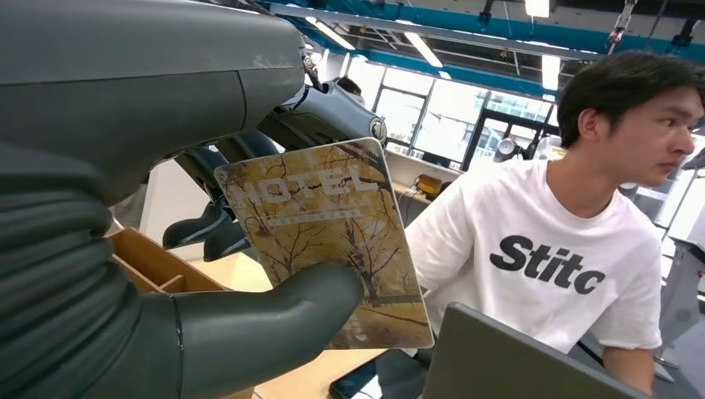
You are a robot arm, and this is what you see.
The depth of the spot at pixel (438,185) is 262cm.
